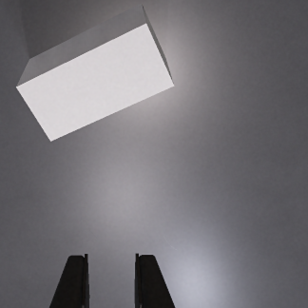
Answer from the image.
> Distance of the spot at (195,23) from the lens (cm)? Round it. Tell me briefly.
Roughly 29 centimeters from the viewpoint.
> Not the pixel distance, the real one: how far is the spot at (182,257) from the block seen at (95,73) (cm)? Round it. Tell me briefly.
Close to 19 centimeters.
> What's the z-distance of the spot at (99,114) from the camera (cm)? Round it. Tell me briefly.
Around 26 centimeters.
